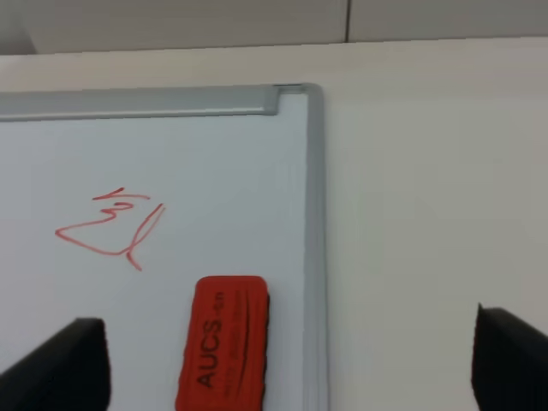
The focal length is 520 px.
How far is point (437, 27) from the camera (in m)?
0.642
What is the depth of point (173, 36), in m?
0.664
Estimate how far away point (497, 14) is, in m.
0.625
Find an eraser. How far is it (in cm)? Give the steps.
Position in the image: (223, 343)
Edges: (186, 341), (266, 346)
Size in pixels = sqrt((266 - 186)**2 + (346 - 341)**2) = 80 px
True size ~ 5.8 cm
Distance from the camera = focal length * true size / size in pixels = 520 * 5.8 / 80 = 37.7 cm
